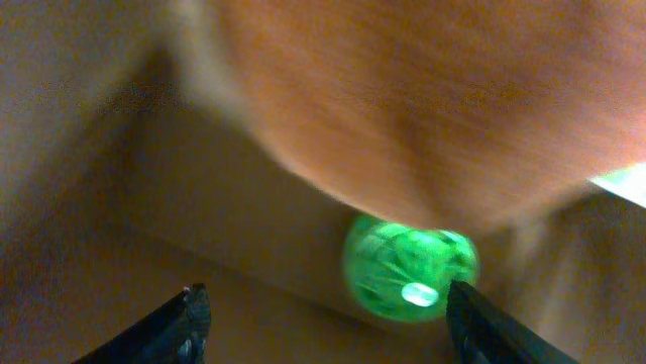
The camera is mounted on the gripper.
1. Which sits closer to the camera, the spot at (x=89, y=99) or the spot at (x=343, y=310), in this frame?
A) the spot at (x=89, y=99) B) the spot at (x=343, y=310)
A) the spot at (x=89, y=99)
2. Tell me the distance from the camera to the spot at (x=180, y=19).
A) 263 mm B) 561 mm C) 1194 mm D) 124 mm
D) 124 mm
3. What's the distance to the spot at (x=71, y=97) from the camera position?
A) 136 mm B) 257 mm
A) 136 mm
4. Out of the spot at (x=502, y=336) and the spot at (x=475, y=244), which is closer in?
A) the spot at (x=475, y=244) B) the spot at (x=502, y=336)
B) the spot at (x=502, y=336)
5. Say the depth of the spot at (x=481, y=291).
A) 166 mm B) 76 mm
A) 166 mm
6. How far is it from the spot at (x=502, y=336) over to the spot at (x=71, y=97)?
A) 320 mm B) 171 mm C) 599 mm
B) 171 mm
